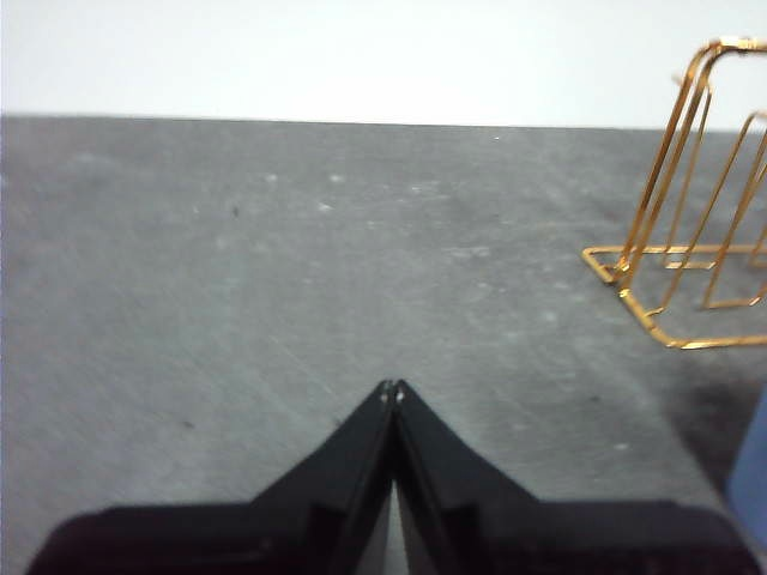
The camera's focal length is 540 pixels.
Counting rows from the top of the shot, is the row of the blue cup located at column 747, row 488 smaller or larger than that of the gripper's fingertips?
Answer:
larger
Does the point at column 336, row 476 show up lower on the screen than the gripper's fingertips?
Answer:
yes
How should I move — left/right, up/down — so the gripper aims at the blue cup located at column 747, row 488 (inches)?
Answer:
right by 6.4 in, then down by 4.0 in
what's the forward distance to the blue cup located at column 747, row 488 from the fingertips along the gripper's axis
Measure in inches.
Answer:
around 3.5 in
